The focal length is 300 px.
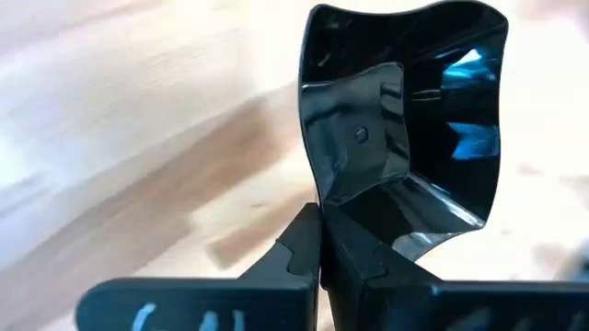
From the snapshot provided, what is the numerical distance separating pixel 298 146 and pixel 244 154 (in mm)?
37

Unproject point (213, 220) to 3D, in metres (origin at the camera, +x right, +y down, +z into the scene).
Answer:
(-0.049, 0.031, 0.175)

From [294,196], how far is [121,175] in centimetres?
10.1

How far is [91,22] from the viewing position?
5.45 inches

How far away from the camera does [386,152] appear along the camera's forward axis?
0.130m

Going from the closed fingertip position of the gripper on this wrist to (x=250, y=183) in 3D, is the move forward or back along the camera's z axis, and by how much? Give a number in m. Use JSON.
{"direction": "forward", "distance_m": 0.074}

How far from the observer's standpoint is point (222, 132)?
0.565ft

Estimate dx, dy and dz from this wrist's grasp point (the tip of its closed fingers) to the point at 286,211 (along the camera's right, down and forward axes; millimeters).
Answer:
(-17, 9, 88)

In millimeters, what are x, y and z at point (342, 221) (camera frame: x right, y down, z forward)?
(14, 16, 89)

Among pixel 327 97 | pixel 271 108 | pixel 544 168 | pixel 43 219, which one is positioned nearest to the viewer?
pixel 327 97

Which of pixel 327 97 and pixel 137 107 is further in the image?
pixel 137 107

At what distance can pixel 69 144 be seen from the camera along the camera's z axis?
140 mm

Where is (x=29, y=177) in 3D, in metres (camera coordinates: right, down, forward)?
(-0.121, 0.005, 0.134)

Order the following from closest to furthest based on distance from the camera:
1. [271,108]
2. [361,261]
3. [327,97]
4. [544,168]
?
[361,261] → [327,97] → [271,108] → [544,168]

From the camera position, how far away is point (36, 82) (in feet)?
0.431

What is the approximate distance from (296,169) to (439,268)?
0.596 ft

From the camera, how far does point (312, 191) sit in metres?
0.205

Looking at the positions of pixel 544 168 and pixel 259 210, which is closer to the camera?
pixel 259 210

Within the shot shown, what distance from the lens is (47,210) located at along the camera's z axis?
138mm

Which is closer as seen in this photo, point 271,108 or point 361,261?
point 361,261

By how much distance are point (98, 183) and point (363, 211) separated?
129mm

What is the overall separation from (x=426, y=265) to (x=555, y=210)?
23.6 centimetres

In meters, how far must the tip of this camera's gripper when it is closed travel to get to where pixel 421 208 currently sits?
0.048

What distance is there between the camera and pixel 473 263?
30.2 cm

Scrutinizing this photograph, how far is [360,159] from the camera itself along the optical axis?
0.406ft

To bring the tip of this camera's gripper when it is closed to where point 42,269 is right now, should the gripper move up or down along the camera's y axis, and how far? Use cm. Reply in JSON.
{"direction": "down", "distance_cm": 2.9}

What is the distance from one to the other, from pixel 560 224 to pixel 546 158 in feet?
0.338
